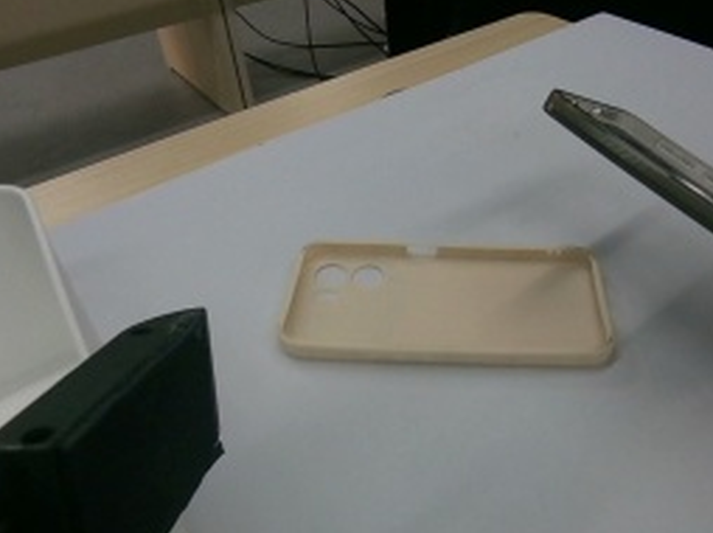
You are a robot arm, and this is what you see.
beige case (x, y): (x=444, y=307)
